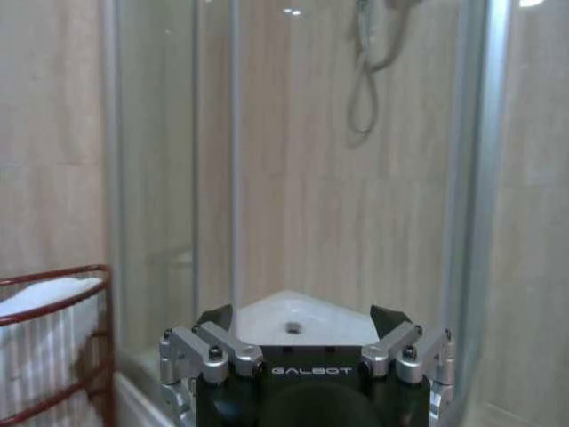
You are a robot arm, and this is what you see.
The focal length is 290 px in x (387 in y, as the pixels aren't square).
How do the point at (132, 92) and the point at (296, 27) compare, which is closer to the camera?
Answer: The point at (132, 92).
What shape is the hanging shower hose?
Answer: The hose hangs down in a narrow loop.
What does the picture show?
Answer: The picture shows a black and silver robot gripper in front of a glass shower enclosure with beige walls.
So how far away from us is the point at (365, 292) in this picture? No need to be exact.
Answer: 1.3 metres.
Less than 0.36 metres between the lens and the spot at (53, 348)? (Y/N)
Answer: N.
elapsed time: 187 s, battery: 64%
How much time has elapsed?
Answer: The elapsed time is 187 s.
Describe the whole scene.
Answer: A robot gripper faces a shower enclosure with glass panels, metal frames and a white tray with a drain. The walls are beige, and a shower hose hangs near the top. On the left is a reddish-brown rack or basket with something white in it.
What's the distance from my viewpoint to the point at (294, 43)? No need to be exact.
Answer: 1.4 metres.
